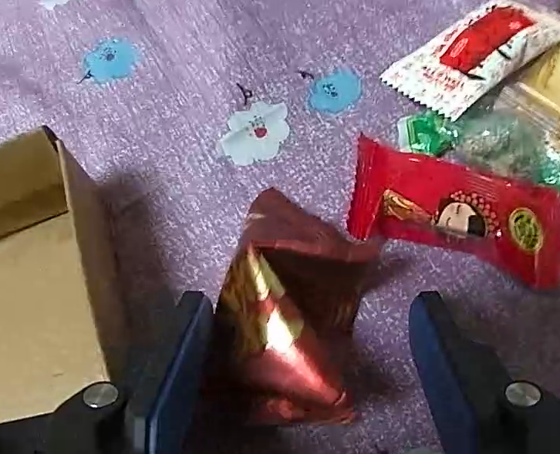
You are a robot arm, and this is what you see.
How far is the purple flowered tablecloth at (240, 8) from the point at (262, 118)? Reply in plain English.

About 5.9 centimeters, straight-line.

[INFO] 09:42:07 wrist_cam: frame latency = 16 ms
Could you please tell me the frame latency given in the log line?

16 ms

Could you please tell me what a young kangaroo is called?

A joey.

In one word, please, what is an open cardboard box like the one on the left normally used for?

Storage

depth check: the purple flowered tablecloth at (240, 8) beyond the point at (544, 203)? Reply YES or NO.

YES

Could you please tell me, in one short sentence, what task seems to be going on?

The gripper seems to be about to pick up a shiny dark red packet.

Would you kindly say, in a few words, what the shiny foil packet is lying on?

On a purple patterned cloth.

